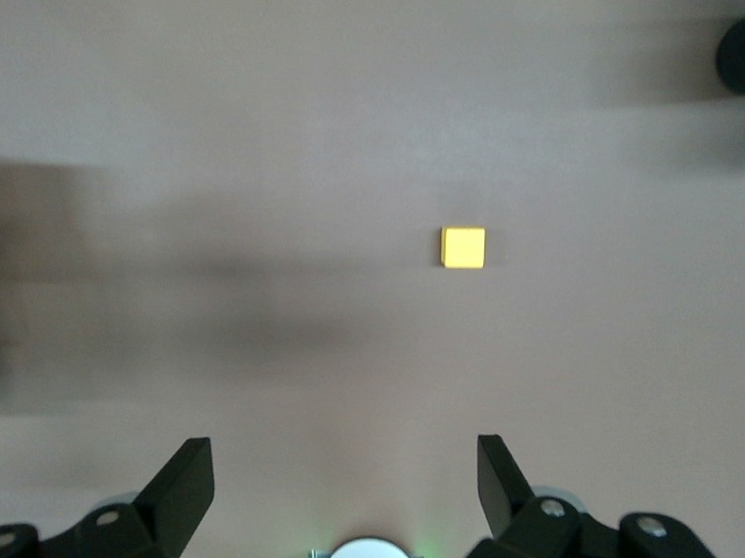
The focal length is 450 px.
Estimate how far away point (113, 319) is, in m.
0.662
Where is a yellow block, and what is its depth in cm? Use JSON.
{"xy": [463, 243], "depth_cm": 57.9}
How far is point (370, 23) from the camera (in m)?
0.576
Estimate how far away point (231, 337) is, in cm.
66.1
